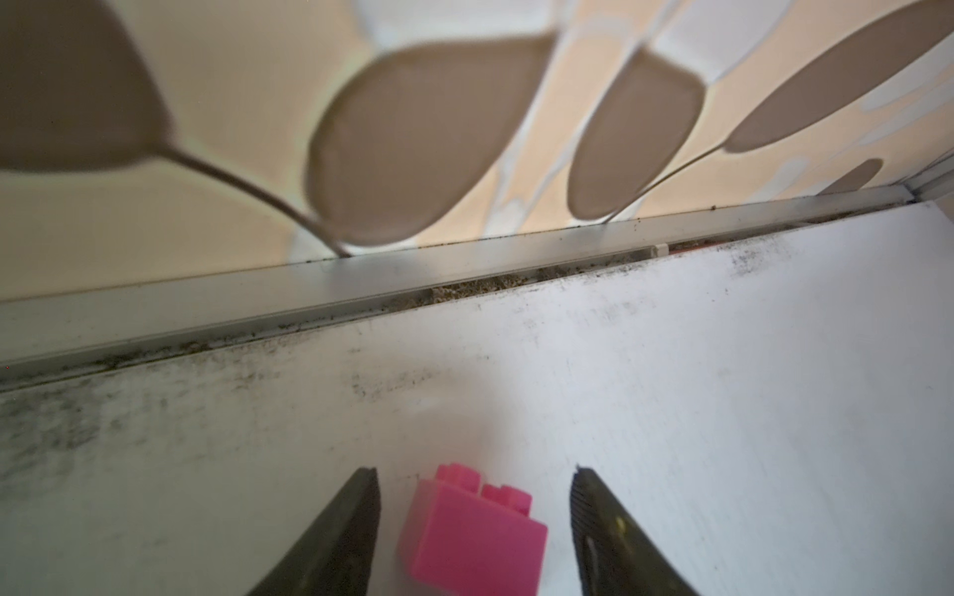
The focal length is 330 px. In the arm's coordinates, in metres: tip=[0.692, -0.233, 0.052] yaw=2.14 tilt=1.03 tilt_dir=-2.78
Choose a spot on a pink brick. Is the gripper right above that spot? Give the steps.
Pink brick: pixel (480, 537)
Where the gripper would land: (475, 485)
Offset right in the picture ≈ -0.002 m
Offset up in the picture ≈ -0.011 m
Picture right, in the arm's axes = (cos(yaw), sin(yaw)) = (cos(2.14), sin(2.14)) = (-0.539, 0.842)
Picture up, in the arm's axes = (-sin(yaw), cos(yaw)) = (-0.842, -0.539)
Move = offset right × picture right + offset up × picture up = -0.002 × (-0.539, 0.842) + (-0.011) × (-0.842, -0.539) = (0.010, 0.004) m
Goal = tip + move = (0.692, -0.233) + (0.010, 0.004) = (0.702, -0.229) m
Length of the move = √(0.010² + 0.004²) = 0.011 m
Lined up (within 0.02 m)? 0.011 < 0.02, so yes
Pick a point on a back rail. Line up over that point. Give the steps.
Back rail: pixel (361, 294)
Where the gripper would land: (475, 485)
Offset right in the picture ≈ -0.041 m
Offset up in the picture ≈ 0.066 m
Picture right, in the arm's axes = (cos(yaw), sin(yaw)) = (cos(2.14), sin(2.14)) = (-0.539, 0.842)
Picture up, in the arm's axes = (-sin(yaw), cos(yaw)) = (-0.842, -0.539)
Move = offset right × picture right + offset up × picture up = -0.041 × (-0.539, 0.842) + 0.066 × (-0.842, -0.539) = (-0.033, -0.070) m
Goal = tip + move = (0.692, -0.233) + (-0.033, -0.070) = (0.659, -0.303) m
Length of the move = √((-0.033)² + (-0.070)²) = 0.077 m
Lined up to begin with (within 0.02 m)? 0.077 ≥ 0.02, so no
